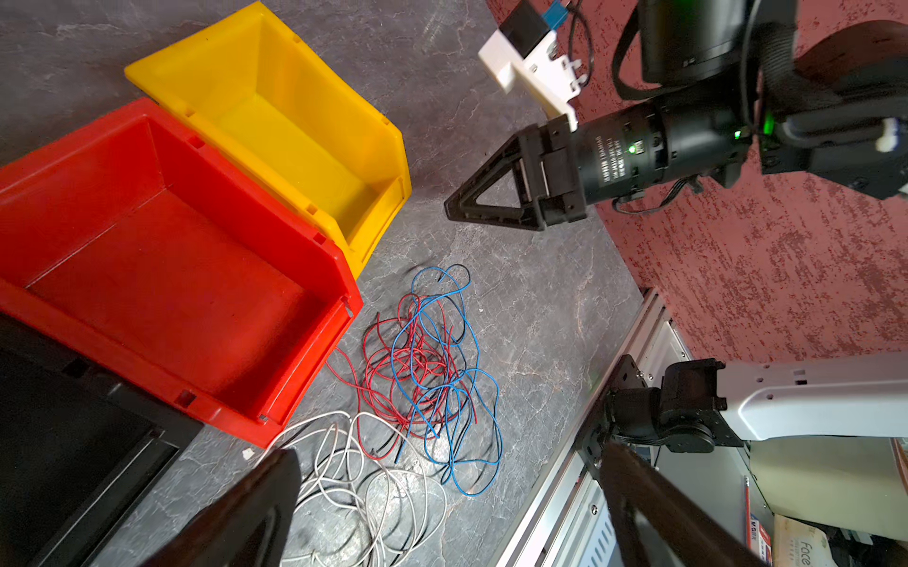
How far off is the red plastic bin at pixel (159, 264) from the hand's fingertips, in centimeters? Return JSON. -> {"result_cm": 25.7}
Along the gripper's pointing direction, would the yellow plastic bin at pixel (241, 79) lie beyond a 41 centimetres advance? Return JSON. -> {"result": false}
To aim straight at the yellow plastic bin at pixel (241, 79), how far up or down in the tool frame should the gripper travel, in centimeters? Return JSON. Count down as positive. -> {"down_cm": -10.9}
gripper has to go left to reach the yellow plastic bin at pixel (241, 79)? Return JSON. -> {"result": true}
